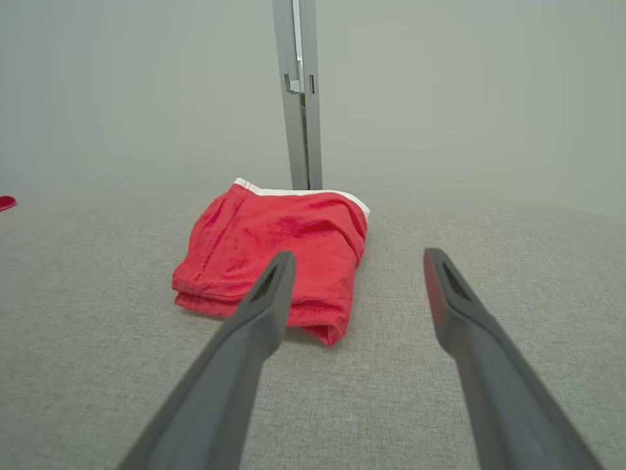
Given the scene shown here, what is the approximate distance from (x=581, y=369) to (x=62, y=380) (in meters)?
0.363

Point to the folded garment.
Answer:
[276, 241]

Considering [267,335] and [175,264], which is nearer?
[267,335]

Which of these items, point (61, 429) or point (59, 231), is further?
point (59, 231)

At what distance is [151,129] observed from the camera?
810 millimetres

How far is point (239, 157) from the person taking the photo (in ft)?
2.622

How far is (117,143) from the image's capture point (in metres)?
0.851

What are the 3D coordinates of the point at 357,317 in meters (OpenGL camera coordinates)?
(0.036, -0.067, -0.257)

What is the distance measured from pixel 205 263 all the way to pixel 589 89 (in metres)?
0.755

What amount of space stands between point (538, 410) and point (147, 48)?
2.887ft

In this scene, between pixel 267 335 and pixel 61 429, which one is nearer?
pixel 267 335

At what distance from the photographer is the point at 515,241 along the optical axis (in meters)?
0.346

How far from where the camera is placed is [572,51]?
1.760ft

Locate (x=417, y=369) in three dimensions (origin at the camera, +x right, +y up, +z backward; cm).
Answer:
(7.2, -9.3, -21.6)

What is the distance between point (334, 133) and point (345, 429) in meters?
0.631

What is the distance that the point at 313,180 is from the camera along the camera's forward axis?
792 mm

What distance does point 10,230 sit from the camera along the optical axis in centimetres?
42.1

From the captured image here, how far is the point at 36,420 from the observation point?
0.694 ft
